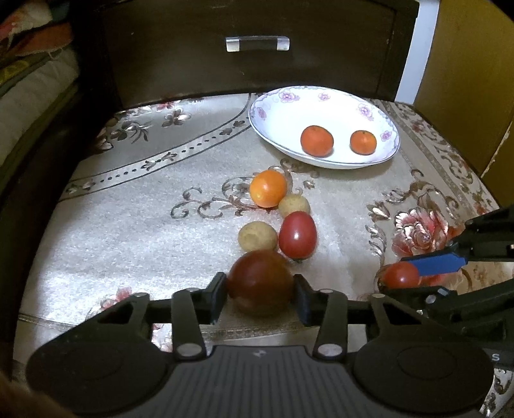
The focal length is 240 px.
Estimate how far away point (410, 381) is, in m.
0.040
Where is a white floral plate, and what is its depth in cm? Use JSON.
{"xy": [281, 113], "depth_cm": 29.0}
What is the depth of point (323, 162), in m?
0.206
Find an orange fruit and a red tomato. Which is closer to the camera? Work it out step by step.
Orange fruit: pixel (268, 186), depth ≈ 19.2 cm
Red tomato: pixel (297, 235), depth ≈ 16.4 cm
Depths: 16.4 < 19.2
Closer: red tomato
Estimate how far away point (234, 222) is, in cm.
20.0
